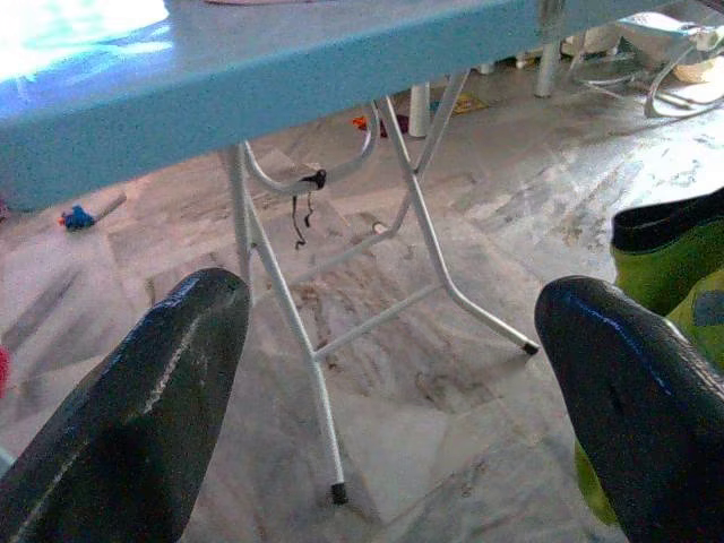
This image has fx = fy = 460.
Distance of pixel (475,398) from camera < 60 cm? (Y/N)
N
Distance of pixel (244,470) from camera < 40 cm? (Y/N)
N
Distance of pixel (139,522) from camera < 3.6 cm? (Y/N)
N
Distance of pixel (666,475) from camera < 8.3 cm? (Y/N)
Y
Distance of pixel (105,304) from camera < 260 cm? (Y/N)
Y
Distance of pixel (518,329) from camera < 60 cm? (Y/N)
N
